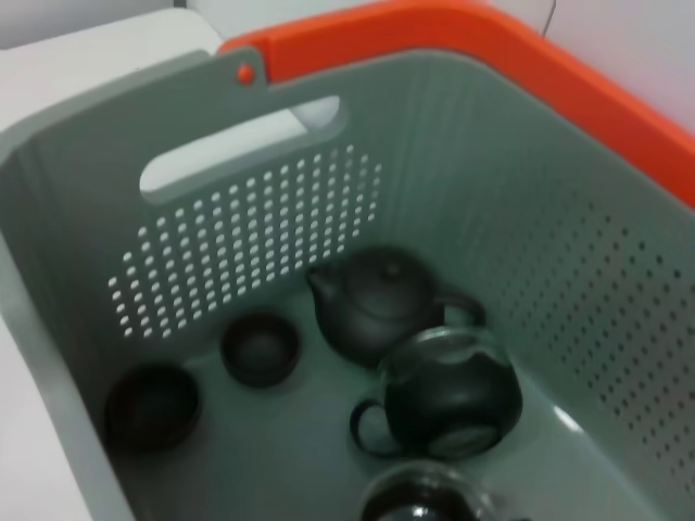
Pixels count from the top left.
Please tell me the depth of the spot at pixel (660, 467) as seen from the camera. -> Approx. 36.7 cm.
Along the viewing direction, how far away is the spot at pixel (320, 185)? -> Approx. 38.1 cm.
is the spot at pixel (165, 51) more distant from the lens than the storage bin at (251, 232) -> Yes.
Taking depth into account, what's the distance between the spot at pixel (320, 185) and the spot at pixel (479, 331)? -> Approx. 12.3 cm.
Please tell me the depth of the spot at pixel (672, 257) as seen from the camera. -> Approx. 30.6 cm.
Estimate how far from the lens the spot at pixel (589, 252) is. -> Approx. 34.5 cm.
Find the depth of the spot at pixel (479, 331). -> Approx. 36.5 cm.
